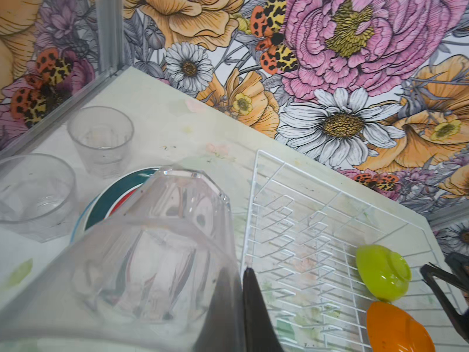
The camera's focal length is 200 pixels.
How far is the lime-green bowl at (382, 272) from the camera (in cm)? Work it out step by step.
True size ≈ 9.8 cm
Opposite edges: (363, 282), (403, 258)
Size in pixels = √((403 − 363)² + (282 − 258)²) = 47 px
Distance from the camera = focal length × true size / size in pixels = 200 × 9.8 / 47 = 41.7 cm
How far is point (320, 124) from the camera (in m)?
0.57
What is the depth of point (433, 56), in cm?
42.0
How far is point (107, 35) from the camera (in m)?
0.47
